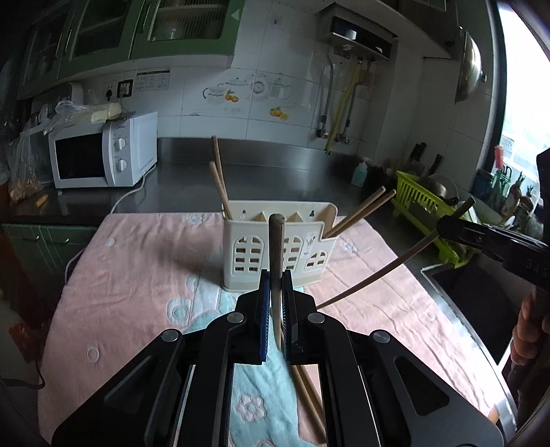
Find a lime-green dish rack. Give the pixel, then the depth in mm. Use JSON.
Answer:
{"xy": [426, 203], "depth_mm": 641}

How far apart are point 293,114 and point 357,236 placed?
0.724 meters

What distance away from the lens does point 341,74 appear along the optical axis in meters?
0.887

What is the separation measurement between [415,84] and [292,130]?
2.630ft

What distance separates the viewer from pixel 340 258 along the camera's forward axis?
0.479 m

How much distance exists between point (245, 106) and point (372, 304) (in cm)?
95.5

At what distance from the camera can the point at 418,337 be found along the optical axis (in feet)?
0.970

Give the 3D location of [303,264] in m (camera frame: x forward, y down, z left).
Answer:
(0.358, 0.072, -0.045)

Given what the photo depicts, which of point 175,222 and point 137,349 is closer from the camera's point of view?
point 137,349

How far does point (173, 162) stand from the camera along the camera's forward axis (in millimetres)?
918

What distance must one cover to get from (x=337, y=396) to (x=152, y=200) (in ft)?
2.232

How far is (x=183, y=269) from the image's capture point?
366 millimetres

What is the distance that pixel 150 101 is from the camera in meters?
0.751

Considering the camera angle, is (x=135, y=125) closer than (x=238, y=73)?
Yes

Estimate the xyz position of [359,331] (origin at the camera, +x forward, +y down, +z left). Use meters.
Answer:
(0.309, 0.188, -0.140)

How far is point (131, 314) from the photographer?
9.99 inches

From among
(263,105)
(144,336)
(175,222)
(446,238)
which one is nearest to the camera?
(446,238)

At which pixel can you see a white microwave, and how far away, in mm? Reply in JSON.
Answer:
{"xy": [102, 158], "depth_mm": 510}

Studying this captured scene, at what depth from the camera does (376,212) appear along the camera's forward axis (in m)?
0.802
